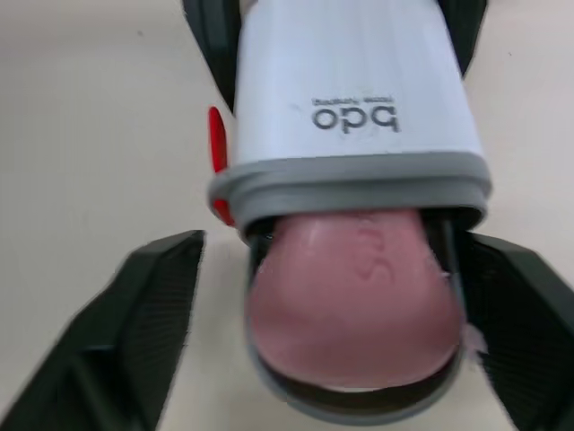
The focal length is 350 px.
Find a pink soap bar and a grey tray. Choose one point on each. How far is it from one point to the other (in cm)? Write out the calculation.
Pink soap bar: pixel (354, 278), depth ≈ 6.7 cm
Grey tray: pixel (359, 409), depth ≈ 7.8 cm
Offset in the image plane ≈ 3.1 cm
Depth offset = 7.8 - 6.7 = 1.1 cm
Total distance = sqrt(offset in the image plane^2 + depth offset^2) = sqrt(3.1^2 + 1.1^2) = 3.3 cm
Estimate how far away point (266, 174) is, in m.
0.07
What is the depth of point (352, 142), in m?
0.07
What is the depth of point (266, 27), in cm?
8.8
